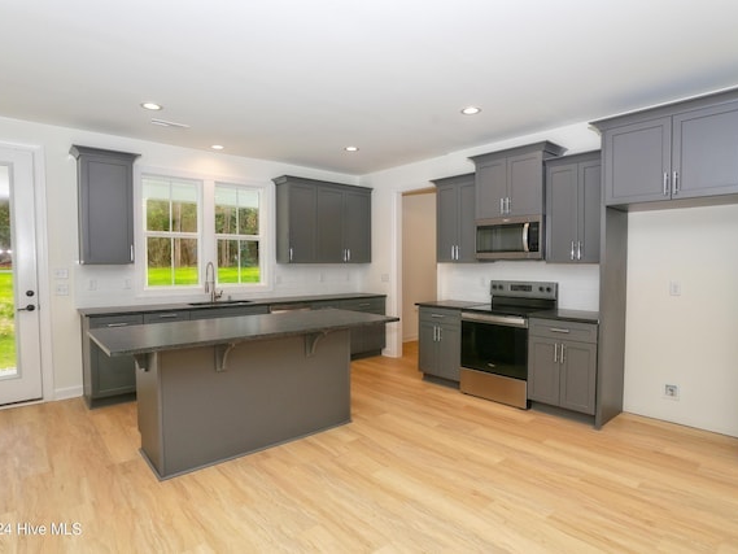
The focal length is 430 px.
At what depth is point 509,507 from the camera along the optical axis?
238 centimetres

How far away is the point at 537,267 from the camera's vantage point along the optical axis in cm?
442

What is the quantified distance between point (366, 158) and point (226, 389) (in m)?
3.48

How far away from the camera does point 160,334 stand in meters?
2.73

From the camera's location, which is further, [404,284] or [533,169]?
[404,284]

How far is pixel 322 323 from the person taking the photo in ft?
10.4

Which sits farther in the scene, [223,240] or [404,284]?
[404,284]

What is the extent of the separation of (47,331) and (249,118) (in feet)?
9.13

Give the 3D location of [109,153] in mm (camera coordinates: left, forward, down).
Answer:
(2486, 4234, -1182)

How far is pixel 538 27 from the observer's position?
2389 mm

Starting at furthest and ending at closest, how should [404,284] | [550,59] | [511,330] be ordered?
[404,284] → [511,330] → [550,59]

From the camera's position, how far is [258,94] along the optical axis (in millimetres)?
3367

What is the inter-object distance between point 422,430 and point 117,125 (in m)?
3.89

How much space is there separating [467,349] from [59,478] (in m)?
3.37

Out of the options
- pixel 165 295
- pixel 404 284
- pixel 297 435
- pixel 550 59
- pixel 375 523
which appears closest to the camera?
pixel 375 523

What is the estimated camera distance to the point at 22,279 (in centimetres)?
408

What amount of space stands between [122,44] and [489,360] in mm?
3754

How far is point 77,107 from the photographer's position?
3652mm

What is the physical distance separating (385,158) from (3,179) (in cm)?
383

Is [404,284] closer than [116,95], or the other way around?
[116,95]

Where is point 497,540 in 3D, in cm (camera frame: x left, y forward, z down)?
(-63, 211, 129)

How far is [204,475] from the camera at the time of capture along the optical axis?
276cm

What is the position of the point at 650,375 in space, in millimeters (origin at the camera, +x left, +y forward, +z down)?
(-2401, 3642, 841)
